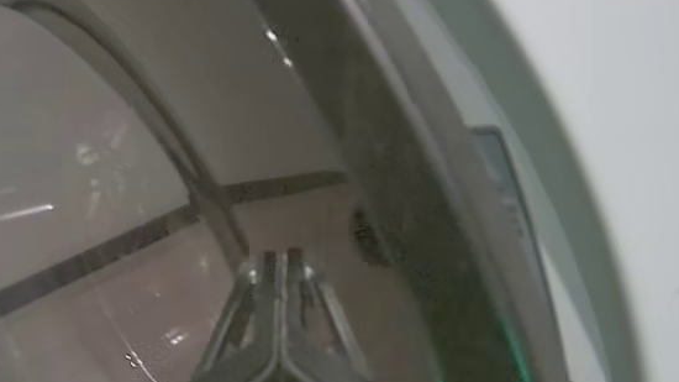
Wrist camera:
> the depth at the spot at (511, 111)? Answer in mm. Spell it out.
One hundred twenty-one millimetres
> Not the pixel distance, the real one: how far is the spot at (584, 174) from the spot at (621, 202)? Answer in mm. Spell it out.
Eight millimetres
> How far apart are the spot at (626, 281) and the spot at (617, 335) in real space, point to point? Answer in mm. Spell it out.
Fifteen millimetres
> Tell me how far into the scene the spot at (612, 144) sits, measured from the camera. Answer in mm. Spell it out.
One hundred eight millimetres
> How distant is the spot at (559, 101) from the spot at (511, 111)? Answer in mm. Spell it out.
Eleven millimetres
